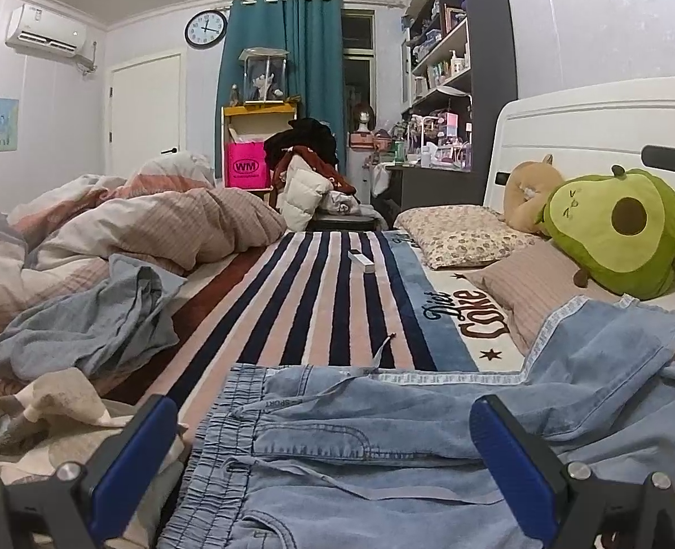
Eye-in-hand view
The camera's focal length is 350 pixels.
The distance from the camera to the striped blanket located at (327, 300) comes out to 74cm.
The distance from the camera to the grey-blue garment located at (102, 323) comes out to 40cm.
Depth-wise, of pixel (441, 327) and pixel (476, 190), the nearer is pixel (441, 327).
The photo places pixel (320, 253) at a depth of 109cm.
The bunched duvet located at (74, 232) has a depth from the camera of 59cm.
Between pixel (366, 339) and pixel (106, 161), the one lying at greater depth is pixel (106, 161).
